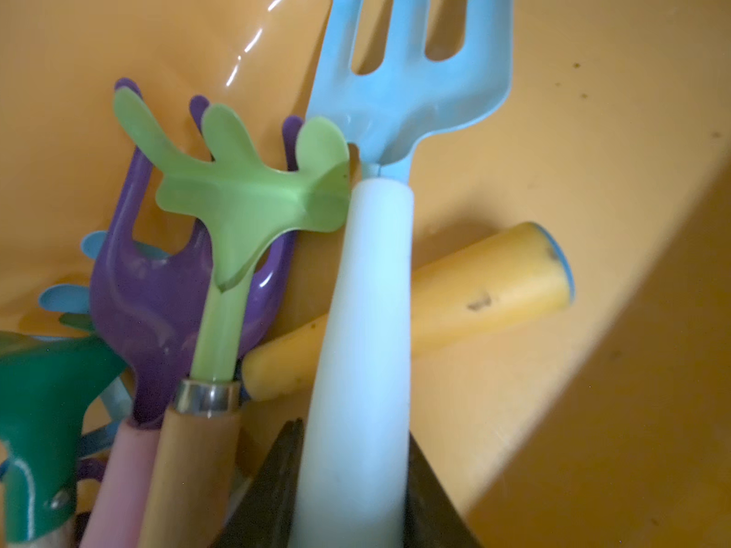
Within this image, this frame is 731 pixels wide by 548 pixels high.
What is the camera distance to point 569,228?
0.11 metres

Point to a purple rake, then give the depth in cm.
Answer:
[145,294], 10.3 cm

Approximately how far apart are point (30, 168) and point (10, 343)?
6.3cm

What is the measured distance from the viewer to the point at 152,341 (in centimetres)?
10.1

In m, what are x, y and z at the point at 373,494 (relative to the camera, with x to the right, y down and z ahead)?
(0.001, 0.040, 0.062)

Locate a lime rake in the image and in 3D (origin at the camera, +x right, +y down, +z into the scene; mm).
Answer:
[241, 189], at (-43, -28, 102)

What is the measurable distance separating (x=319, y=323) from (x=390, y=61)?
91 millimetres

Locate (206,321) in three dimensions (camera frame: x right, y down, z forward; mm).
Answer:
(-52, 14, 96)

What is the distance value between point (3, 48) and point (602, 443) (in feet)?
0.76

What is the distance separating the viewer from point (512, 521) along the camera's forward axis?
0.350ft

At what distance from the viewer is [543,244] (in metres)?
0.09

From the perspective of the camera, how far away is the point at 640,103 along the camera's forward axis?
10.4 centimetres

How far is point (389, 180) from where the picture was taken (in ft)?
0.30

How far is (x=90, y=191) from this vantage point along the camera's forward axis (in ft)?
0.41

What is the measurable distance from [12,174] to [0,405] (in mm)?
81

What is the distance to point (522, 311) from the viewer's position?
0.09 meters
